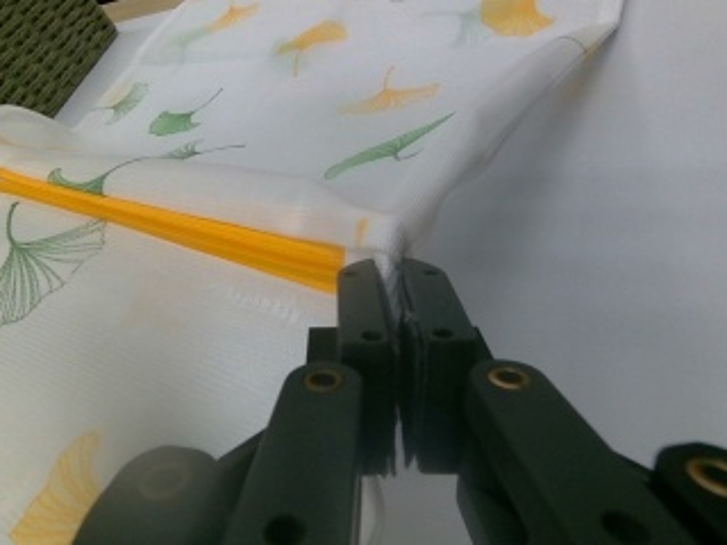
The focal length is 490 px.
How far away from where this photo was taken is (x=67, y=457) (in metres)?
0.17

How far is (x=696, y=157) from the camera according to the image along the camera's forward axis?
0.670ft

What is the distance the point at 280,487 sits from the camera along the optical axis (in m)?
0.05

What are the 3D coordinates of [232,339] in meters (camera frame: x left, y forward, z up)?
(0.045, 0.167, -0.023)

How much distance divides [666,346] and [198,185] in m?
0.18

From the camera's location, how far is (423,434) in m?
0.08

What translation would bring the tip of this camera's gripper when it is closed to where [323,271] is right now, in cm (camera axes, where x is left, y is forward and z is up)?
(1.7, 4.3, 0.9)

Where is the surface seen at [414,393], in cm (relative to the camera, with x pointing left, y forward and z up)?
(-0.8, 8.2, -2.0)

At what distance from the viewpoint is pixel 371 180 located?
10.24 inches

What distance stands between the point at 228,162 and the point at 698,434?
0.900 feet

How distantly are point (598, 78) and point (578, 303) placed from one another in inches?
4.85

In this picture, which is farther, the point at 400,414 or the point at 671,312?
the point at 671,312

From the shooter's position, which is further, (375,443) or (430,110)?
(430,110)

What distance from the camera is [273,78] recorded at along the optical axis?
13.58 inches

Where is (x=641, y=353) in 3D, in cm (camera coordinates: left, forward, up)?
(-9.6, 17.3, -2.8)

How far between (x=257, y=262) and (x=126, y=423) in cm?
7.2

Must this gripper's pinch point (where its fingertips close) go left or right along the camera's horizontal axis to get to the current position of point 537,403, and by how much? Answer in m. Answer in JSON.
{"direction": "right", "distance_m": 0.019}

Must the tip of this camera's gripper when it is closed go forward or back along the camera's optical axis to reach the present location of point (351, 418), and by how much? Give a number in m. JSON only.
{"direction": "back", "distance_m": 0.048}

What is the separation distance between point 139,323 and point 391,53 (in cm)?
22.8

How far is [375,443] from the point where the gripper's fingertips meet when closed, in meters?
0.04

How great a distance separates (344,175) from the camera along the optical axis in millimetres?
269

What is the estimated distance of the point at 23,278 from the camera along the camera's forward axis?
208mm

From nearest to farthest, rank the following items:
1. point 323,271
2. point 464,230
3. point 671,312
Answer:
1. point 323,271
2. point 671,312
3. point 464,230

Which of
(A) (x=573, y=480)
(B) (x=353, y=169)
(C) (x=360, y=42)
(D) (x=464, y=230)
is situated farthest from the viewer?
(C) (x=360, y=42)

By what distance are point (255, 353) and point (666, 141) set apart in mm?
190

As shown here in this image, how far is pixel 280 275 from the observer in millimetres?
169
